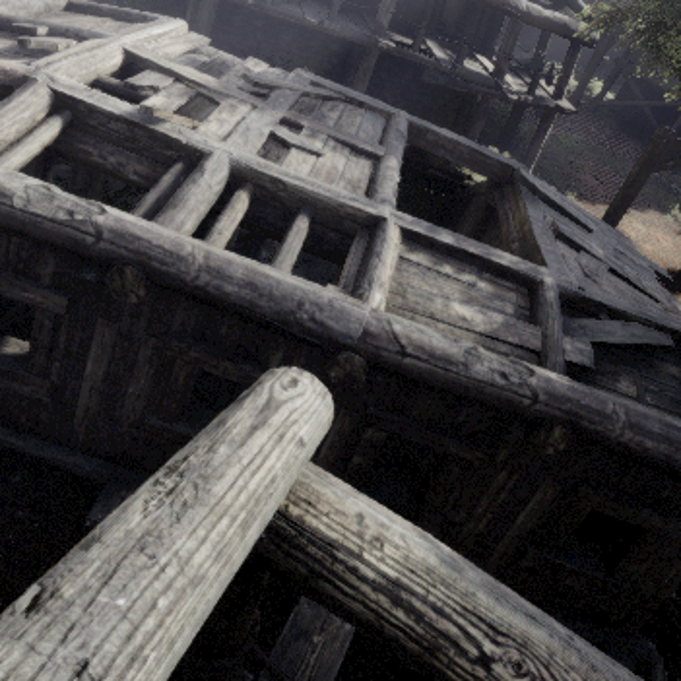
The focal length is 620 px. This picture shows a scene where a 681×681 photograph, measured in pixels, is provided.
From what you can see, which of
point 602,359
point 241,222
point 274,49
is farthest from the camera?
point 274,49

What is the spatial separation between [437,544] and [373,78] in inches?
773

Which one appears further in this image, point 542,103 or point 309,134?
point 542,103

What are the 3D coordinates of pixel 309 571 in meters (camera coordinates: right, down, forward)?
(-0.12, 0.97, 2.76)

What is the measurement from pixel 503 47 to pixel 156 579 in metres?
19.8

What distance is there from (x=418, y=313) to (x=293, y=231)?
69.0 inches

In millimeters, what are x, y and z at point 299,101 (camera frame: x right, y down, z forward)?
(-675, -4100, 10278)

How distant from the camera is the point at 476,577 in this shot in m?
2.85

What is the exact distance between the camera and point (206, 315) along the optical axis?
6.18 m

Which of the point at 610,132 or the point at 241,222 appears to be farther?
the point at 610,132

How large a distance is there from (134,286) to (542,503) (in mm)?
4819

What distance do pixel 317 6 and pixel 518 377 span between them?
49.6ft

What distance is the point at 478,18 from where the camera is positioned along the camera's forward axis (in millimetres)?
19368

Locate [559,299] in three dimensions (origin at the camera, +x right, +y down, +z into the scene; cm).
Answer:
(277, -54, 764)

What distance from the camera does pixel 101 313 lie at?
6.28 metres

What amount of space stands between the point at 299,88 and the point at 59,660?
33.9ft

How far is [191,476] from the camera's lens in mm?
2052

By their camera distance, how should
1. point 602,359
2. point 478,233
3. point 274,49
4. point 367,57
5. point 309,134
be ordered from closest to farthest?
point 602,359, point 309,134, point 478,233, point 367,57, point 274,49

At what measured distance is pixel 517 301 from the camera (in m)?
7.56

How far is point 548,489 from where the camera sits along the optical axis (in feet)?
22.1

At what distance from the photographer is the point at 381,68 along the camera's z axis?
19827 millimetres

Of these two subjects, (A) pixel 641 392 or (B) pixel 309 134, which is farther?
(B) pixel 309 134

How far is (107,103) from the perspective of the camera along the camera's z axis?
7.39m
